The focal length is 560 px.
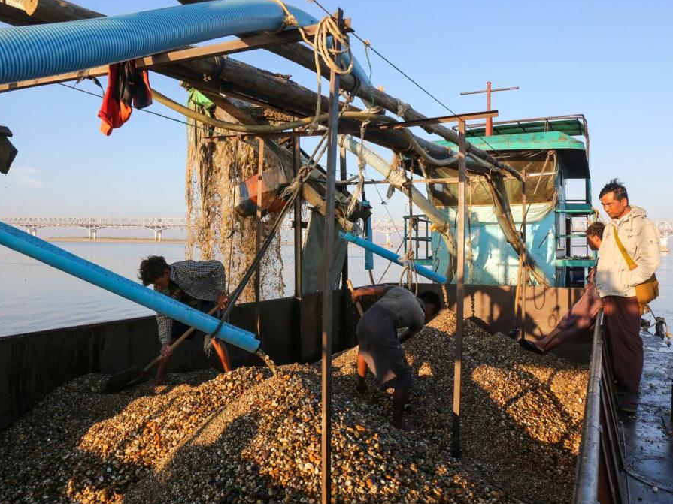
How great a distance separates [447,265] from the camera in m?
10.4

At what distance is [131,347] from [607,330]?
427 centimetres

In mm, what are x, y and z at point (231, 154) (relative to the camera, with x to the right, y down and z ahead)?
(-1184, -1107, 6274)

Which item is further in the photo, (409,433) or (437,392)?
(437,392)

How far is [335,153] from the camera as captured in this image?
277cm

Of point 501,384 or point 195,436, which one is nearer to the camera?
point 195,436

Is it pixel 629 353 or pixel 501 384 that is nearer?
pixel 629 353

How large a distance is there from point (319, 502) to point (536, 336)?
6203mm

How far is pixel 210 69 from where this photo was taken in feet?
11.8

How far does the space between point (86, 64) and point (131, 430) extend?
265 cm

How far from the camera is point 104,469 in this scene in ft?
11.7

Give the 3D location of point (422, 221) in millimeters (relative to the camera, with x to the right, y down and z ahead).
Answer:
(1457, -520, 9374)

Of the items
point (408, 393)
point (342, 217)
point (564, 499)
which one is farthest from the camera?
point (342, 217)

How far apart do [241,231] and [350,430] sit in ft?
11.3

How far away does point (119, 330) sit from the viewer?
205 inches

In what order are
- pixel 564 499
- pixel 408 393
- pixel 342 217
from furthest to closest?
pixel 342 217
pixel 408 393
pixel 564 499

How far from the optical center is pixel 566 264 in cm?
922

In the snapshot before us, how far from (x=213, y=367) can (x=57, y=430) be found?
6.36ft

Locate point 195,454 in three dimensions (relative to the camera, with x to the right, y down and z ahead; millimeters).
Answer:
(-877, 1265, 3448)

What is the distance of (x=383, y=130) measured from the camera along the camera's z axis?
458 centimetres

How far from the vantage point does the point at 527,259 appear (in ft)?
28.8

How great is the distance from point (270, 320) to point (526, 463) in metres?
3.43

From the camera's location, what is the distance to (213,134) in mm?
5812
